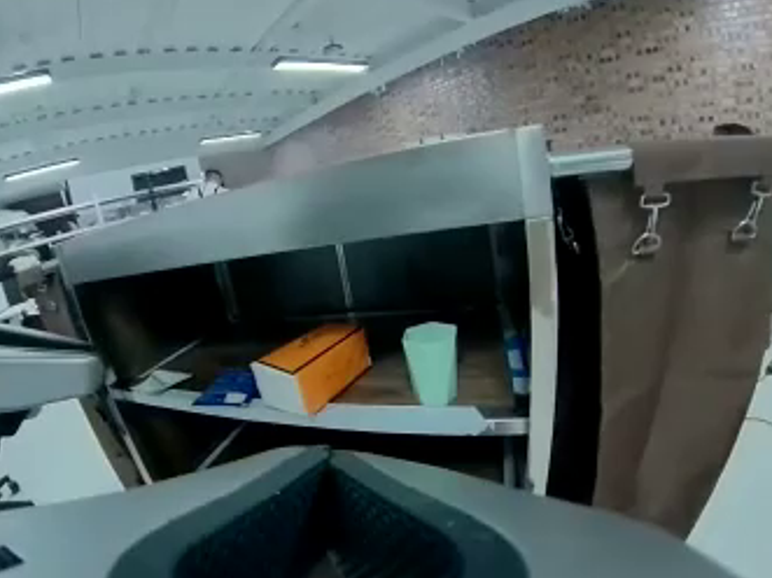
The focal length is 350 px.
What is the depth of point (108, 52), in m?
2.583
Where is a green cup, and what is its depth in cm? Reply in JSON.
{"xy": [430, 346], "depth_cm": 40.3}
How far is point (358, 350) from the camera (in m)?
0.525
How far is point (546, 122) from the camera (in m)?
2.915
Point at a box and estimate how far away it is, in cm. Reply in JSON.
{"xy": [302, 376], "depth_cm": 43.5}
